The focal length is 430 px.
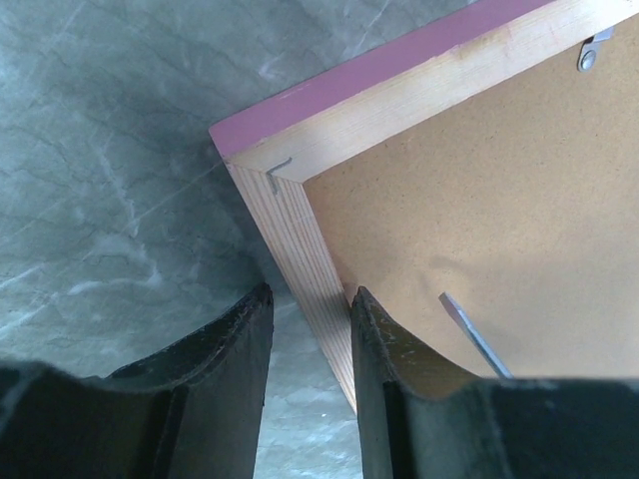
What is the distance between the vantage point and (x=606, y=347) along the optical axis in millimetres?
308

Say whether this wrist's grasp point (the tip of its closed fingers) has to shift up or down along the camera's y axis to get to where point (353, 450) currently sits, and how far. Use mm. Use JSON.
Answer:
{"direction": "down", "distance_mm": 106}

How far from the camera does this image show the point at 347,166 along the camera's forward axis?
0.123 metres

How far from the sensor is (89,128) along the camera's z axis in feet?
0.328

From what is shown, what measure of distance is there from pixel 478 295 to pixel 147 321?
0.140m

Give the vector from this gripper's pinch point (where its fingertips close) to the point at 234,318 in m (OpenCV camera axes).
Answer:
(-0.019, 0.001, -0.042)

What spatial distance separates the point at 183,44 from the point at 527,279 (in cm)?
18.2

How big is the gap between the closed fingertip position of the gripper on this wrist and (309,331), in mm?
30

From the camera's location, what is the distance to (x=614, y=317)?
0.282m

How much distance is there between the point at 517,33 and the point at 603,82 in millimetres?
63

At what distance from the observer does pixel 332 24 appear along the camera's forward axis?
0.110 meters

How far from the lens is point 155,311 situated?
0.137 metres

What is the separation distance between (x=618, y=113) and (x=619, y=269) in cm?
12.0

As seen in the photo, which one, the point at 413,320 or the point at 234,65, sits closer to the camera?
the point at 234,65

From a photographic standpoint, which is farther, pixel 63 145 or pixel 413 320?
pixel 413 320

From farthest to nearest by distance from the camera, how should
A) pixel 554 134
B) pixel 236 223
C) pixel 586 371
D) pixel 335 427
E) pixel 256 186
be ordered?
pixel 586 371 → pixel 335 427 → pixel 554 134 → pixel 236 223 → pixel 256 186

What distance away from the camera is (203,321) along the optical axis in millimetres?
148

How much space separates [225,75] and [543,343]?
0.795ft

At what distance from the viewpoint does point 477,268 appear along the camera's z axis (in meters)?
0.183

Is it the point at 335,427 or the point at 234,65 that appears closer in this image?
the point at 234,65

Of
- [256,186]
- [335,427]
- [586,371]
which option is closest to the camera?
[256,186]

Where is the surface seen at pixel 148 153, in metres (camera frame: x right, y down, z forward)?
(-0.043, -0.022, 0.109)

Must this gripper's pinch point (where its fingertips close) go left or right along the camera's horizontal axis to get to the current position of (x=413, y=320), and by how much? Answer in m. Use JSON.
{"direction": "right", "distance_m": 0.044}

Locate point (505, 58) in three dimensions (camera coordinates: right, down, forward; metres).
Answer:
(0.049, -0.048, 0.112)

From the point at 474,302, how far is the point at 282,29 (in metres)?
0.147

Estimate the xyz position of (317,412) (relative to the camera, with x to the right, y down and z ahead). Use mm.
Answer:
(-1, 85, 210)

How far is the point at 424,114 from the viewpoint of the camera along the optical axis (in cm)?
11.2
